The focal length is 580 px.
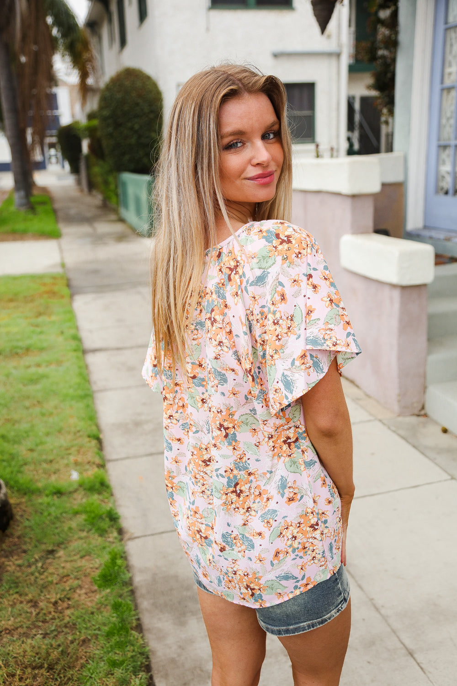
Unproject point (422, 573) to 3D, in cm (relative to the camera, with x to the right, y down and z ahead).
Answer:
(86, 103, 260)

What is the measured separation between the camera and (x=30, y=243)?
38.3 ft

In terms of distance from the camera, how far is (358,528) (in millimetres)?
2932

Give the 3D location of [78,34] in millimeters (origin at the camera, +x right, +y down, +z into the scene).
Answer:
(-4590, -9468, 17922)

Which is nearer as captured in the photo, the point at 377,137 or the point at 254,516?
the point at 254,516

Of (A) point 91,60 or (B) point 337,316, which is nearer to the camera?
(B) point 337,316

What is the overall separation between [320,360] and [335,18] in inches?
585

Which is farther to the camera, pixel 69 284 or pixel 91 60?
pixel 91 60

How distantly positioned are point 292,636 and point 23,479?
247 centimetres

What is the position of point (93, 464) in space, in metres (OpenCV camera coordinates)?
(-0.84, 0.75, 3.62)

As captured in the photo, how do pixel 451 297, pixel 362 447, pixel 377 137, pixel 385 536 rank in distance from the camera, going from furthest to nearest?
pixel 377 137, pixel 451 297, pixel 362 447, pixel 385 536

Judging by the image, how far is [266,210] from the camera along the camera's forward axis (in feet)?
4.68

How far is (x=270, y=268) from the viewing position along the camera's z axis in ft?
3.65

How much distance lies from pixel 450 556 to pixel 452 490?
1.83ft

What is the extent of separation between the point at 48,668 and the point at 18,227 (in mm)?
12416

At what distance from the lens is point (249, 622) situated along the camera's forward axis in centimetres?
142

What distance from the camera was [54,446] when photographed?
381 cm

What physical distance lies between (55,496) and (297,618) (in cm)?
230

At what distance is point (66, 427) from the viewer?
4.09 meters

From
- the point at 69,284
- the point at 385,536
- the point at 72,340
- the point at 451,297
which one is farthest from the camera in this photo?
the point at 69,284

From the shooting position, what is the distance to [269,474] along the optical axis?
1.24m

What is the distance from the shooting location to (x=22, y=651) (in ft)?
7.37

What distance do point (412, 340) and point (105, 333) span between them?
342 cm
